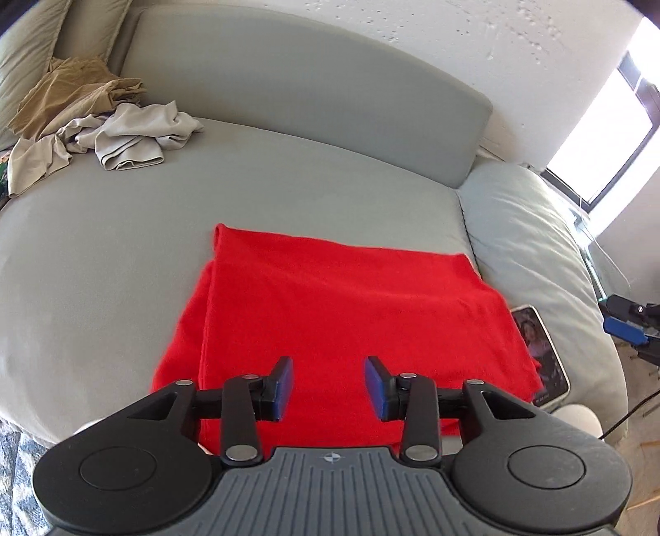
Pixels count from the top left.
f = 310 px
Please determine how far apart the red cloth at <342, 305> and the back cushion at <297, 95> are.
48.1cm
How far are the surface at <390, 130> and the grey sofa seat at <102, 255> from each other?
58.5cm
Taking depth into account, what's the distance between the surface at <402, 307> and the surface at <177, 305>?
24.1cm
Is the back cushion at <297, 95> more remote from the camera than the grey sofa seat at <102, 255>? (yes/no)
yes
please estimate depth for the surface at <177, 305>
26.5cm
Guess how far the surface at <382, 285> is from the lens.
37.6cm
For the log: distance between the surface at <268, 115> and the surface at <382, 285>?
44.6cm
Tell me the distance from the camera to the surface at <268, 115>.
55.3cm
